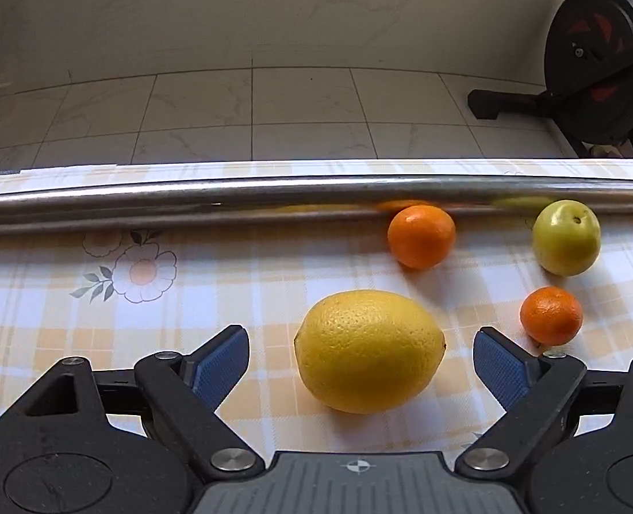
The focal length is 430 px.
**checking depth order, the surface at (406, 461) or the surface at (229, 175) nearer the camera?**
the surface at (406, 461)

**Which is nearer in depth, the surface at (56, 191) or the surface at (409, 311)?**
the surface at (409, 311)

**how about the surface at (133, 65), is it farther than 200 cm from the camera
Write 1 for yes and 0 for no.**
0

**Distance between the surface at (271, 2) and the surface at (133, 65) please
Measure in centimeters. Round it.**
45 cm

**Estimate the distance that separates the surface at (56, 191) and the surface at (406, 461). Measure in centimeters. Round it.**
25 cm

